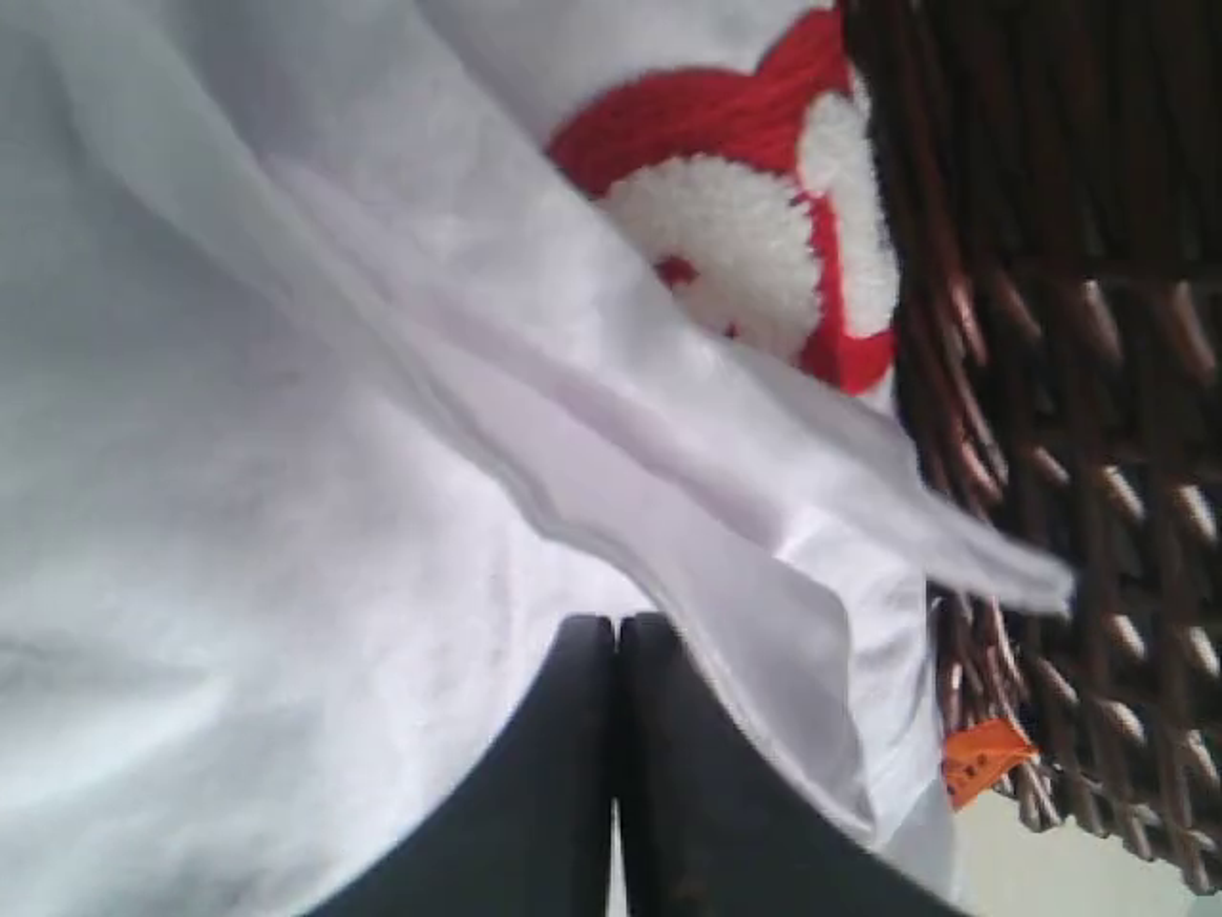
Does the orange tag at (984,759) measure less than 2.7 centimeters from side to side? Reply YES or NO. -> YES
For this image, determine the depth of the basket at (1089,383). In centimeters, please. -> 18 centimeters
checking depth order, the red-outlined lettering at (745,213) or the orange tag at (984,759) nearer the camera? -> the red-outlined lettering
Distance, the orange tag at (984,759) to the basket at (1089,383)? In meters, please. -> 0.11 meters
